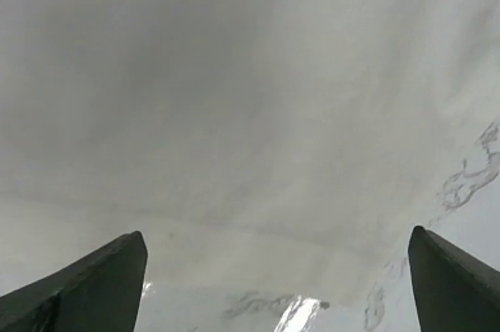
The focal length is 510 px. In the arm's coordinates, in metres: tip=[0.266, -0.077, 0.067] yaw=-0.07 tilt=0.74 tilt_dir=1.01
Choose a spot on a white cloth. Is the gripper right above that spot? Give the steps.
White cloth: at (234, 64)
Spot straight below the gripper: (218, 197)
Offset right in the picture ≈ 0.007 m
Offset up in the picture ≈ 0.052 m
Picture right, in the arm's axes = (cos(yaw), sin(yaw)) = (cos(-0.07), sin(-0.07)) = (0.998, -0.070)
Picture up, in the arm's axes = (-sin(yaw), cos(yaw)) = (0.070, 0.998)
Move = offset right · picture right + offset up · picture up = 0.007 · (0.998, -0.070) + 0.052 · (0.070, 0.998) = (0.011, 0.051) m
New position = tip + move = (0.266, -0.077) + (0.011, 0.051) = (0.277, -0.026) m
Length of the move = √(0.011² + 0.051²) = 0.052 m
Lined up (within 0.02 m)? 0.052 ≥ 0.02, so no
